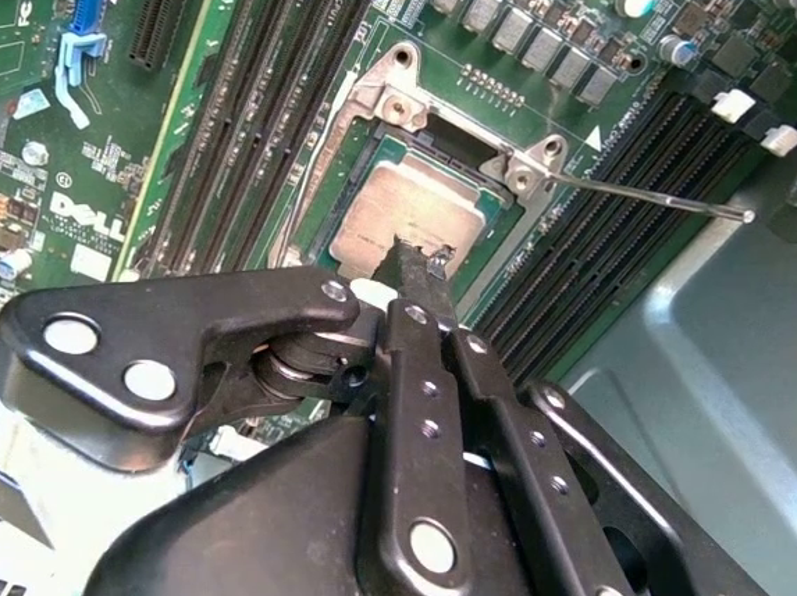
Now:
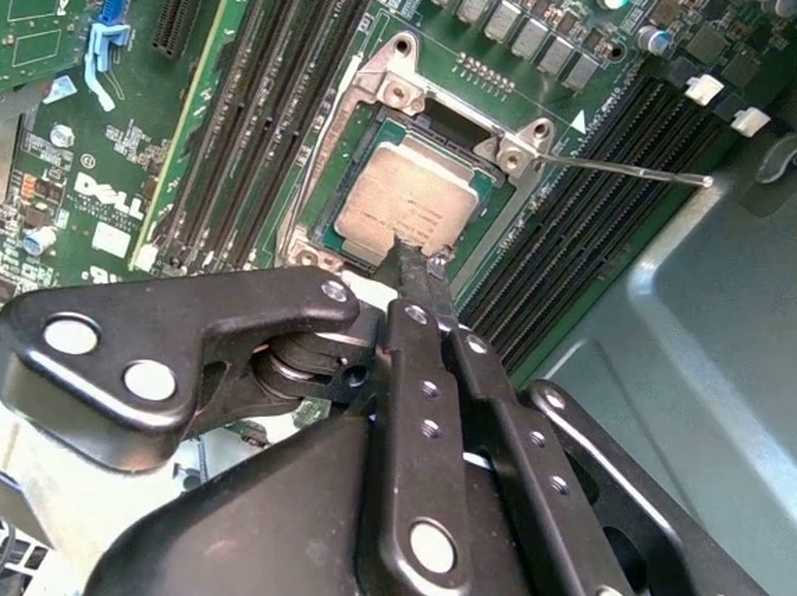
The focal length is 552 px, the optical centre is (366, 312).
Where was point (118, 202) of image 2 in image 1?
[98, 223]
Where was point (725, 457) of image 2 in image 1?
[759, 514]
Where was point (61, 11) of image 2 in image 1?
[23, 22]
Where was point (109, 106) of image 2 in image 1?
[82, 122]
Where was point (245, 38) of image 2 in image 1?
[231, 48]
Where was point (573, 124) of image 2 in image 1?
[588, 141]
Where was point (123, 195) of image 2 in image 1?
[102, 215]
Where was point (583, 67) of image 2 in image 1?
[600, 80]
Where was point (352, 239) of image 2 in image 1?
[349, 264]
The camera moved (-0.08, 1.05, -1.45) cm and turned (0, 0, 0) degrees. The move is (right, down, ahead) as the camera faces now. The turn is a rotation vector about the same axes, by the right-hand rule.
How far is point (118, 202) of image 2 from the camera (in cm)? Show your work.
Same point in image 1: (98, 223)
Lens distortion: small
Corrected for the turn = (98, 223) rotated by (0, 0, 0) degrees = (98, 223)
Disparity in y = 223 - 202 = 21 px
Pixels from centre = 223 - 312 = -89 px
Depth = (focal length * move down - pixels from centre * move ahead) / disparity = (552 * 1.05 - (-89) * (-1.45)) / 21 = (579.6 - 129.05) / 21 = 450.55 / 21 = 21.5 cm
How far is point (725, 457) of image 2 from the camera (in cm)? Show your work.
Same point in image 1: (759, 514)
Lens distortion: small
Corrected for the turn = (759, 514) rotated by (0, 0, 0) degrees = (759, 514)
Disparity in y = 514 - 457 = 57 px
Pixels from centre = 514 - 312 = 202 px
Depth = (focal length * move down - pixels from centre * move ahead) / disparity = (552 * 1.05 - 202 * (-1.45)) / 57 = (579.6 - (-292.9)) / 57 = 872.5 / 57 = 15.3 cm
